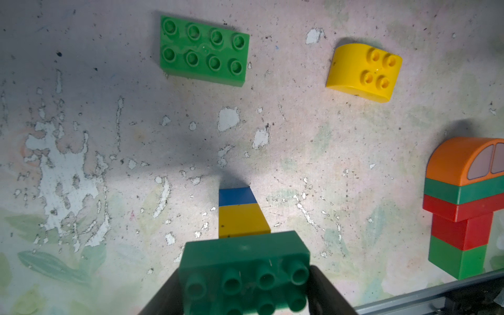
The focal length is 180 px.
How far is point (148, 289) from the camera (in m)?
0.19
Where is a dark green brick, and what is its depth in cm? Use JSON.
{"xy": [244, 262], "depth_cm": 7.7}
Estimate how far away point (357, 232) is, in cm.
21.0
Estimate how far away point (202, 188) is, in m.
0.17
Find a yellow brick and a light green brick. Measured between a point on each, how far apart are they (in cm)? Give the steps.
Yellow brick: at (243, 219), depth: about 12.0 cm
Light green brick: at (203, 50), depth: about 13.1 cm
Difference in the image plane: about 11.9 cm
Depth difference = 13.1 - 12.0 = 1.1 cm
Straight-line distance = sqrt(difference in the image plane^2 + depth difference^2) = sqrt(11.9^2 + 1.1^2) = 12.0 cm
